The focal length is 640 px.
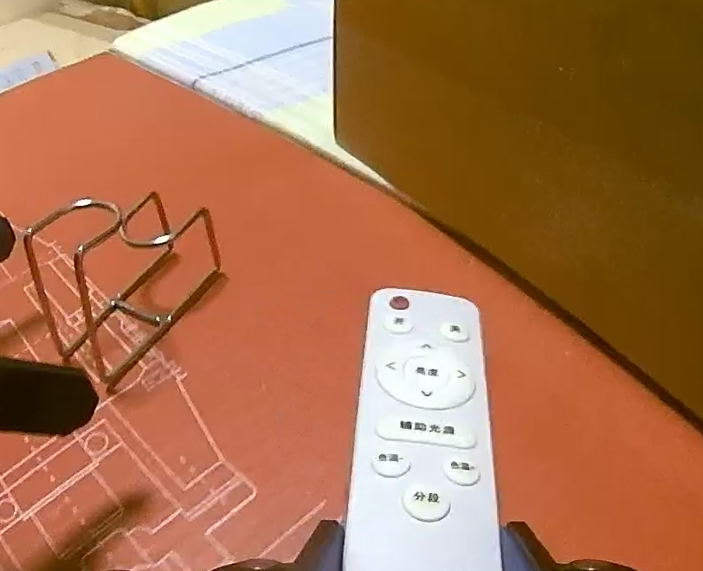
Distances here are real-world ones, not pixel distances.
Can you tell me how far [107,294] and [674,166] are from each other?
203mm

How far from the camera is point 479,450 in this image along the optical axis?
15.2cm

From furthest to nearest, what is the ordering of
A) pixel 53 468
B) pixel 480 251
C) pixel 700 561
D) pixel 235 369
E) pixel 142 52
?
pixel 142 52 > pixel 480 251 > pixel 235 369 > pixel 53 468 > pixel 700 561

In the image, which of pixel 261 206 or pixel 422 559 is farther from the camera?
pixel 261 206

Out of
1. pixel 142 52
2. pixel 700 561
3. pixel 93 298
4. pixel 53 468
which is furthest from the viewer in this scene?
pixel 142 52

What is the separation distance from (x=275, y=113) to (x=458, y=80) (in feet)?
0.480

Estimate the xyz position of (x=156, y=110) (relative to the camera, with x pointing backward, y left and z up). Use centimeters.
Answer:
(-36.1, 11.5, 10.5)

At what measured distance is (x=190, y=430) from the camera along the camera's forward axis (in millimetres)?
193

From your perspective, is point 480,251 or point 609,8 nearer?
point 609,8

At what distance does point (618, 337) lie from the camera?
20.9 cm

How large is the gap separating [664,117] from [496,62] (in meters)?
0.065

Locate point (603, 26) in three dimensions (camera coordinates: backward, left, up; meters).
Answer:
(-0.163, -0.068, 0.076)

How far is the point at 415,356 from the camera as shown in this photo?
0.188 metres

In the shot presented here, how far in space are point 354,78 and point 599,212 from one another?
13.5 cm

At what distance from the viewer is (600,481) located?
17.8 centimetres

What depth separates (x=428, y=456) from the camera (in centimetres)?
14.9

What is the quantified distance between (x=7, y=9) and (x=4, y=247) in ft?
5.269

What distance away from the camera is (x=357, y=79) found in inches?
10.94

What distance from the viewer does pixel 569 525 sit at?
16.7 cm

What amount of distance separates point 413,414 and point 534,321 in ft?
0.287

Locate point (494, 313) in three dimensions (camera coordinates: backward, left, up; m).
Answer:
(-0.233, -0.052, -0.010)

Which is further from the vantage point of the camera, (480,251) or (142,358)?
(480,251)

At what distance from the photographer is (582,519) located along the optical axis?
0.168 m
